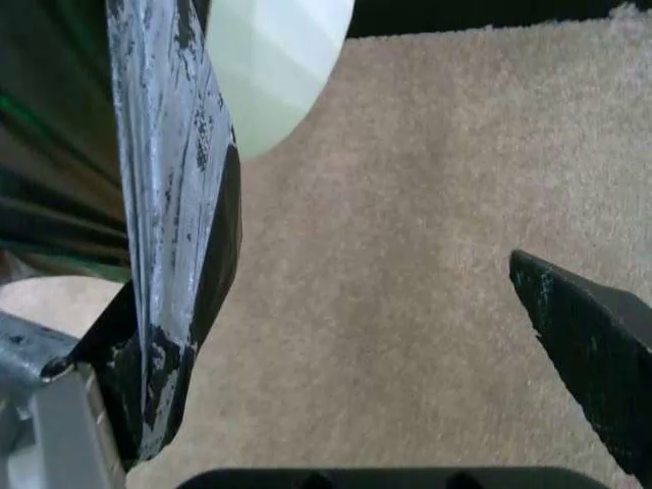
> How far from the camera would you say the surface at [245, 303] is, in m?
0.385 m
> How far apart are the surface at [245, 303] and the surface at [334, 85] in real space, point to point, in m?
0.256 m
> Measure how far the surface at [309, 195] and the surface at [598, 62] are from each other. Give it in m.
0.329 m
> Ranking the surface at [493, 357] and the surface at [309, 195] by distance from the camera, which comes out farther?
the surface at [309, 195]
> Which one is farther, camera-wise: the surface at [316, 416] or the surface at [404, 75]?
the surface at [404, 75]
> From the camera, how far is the surface at [334, 85], in m?
0.463 m
> The surface at [598, 62] — depth, in m?
0.344 m
